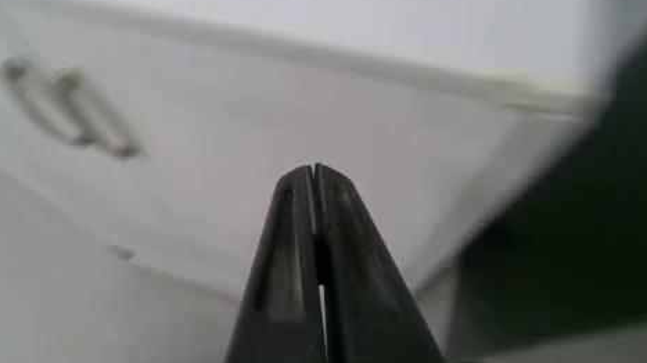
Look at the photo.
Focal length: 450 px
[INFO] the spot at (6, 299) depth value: 40 inches
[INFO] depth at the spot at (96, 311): 39 inches
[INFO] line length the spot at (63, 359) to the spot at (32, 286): 8 inches
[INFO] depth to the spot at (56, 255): 41 inches
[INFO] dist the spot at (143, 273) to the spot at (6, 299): 14 inches
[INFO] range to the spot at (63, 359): 38 inches
